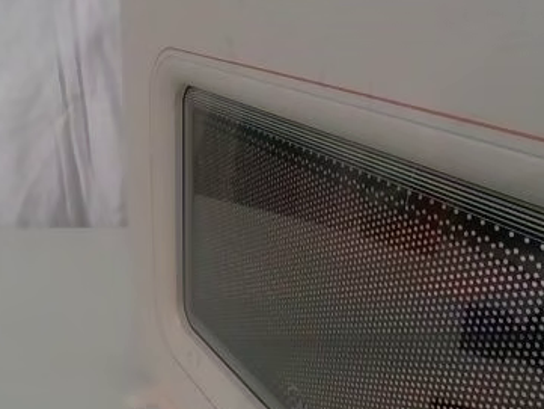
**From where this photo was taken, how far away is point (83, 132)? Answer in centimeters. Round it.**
66

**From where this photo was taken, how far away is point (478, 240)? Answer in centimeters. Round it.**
17

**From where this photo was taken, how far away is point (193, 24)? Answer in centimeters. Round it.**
25

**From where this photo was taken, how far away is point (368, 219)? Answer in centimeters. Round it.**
19

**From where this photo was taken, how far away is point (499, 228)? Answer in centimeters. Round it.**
16

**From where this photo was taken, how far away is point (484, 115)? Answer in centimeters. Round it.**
14

